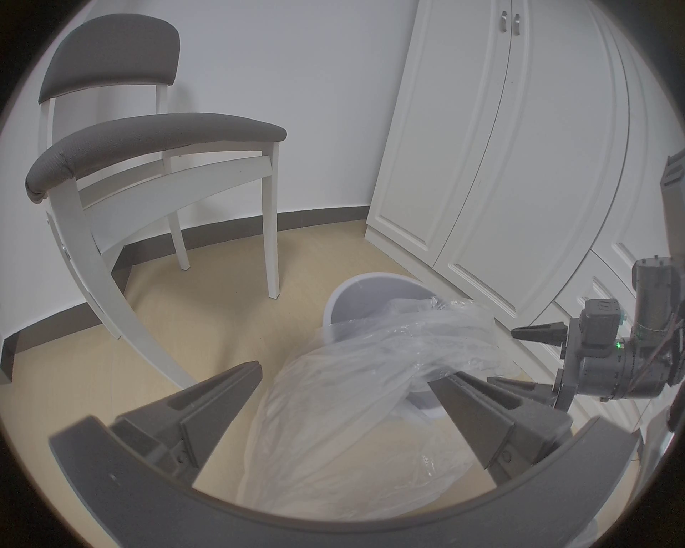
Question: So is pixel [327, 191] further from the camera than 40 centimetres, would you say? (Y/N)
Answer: Y

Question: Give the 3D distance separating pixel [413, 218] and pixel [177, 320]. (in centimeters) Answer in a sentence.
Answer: My estimate is 86.5 centimetres.

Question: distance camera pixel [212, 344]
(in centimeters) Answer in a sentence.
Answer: The camera is 38.0 centimetres from pixel [212, 344].

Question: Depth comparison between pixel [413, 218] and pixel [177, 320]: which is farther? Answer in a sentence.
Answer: The more distant is pixel [413, 218].

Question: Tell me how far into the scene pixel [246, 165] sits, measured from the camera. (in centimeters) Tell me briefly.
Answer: 24.2 centimetres or so.

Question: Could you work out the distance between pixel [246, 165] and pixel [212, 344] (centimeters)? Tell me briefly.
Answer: Around 40.5 centimetres, point to point.

